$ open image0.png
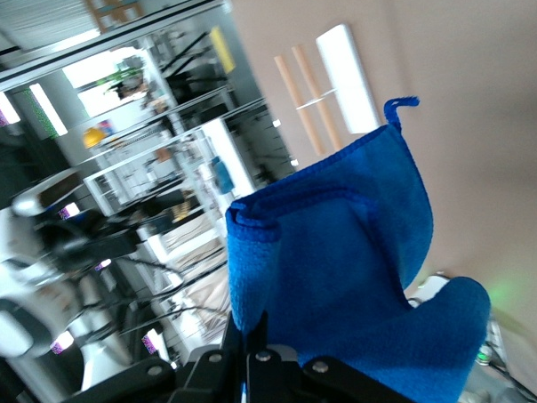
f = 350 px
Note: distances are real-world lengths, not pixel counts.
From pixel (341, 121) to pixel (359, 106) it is 0.105 m.
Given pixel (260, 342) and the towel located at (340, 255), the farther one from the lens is the towel located at (340, 255).
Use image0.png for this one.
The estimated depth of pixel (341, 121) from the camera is 0.876 m.
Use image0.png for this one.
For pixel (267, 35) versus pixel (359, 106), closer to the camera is pixel (359, 106).
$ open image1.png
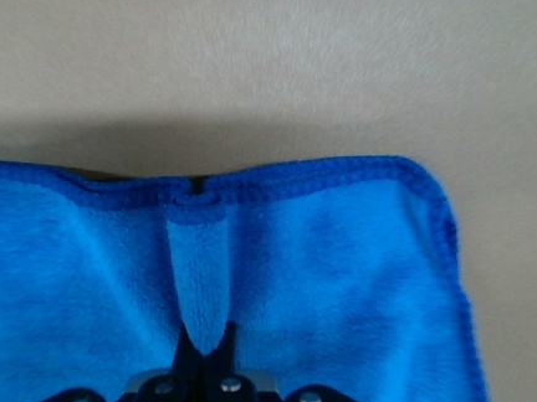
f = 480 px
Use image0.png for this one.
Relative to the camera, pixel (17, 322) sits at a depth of 0.369 m.
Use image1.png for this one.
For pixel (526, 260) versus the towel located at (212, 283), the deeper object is pixel (526, 260).
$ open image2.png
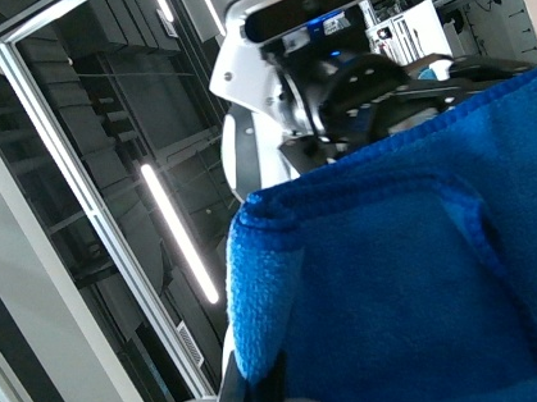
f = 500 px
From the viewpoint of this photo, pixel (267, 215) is 0.143 m away.
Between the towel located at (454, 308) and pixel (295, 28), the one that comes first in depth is the towel located at (454, 308).
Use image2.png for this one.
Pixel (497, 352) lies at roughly 0.154 m from the camera.
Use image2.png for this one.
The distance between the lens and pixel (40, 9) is 1.246 m.
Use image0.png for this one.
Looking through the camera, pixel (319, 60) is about 0.830 m away.
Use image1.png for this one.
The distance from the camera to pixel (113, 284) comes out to 0.157 m.
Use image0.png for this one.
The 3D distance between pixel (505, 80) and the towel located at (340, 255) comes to 0.444 m.
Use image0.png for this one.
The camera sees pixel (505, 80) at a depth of 0.460 m.
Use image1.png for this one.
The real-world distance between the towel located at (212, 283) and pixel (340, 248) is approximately 0.044 m.
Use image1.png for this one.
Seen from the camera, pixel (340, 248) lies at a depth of 0.163 m.
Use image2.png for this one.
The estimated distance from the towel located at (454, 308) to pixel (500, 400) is 0.034 m.
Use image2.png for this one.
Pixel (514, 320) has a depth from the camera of 0.157 m.
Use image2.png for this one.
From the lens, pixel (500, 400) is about 0.128 m away.
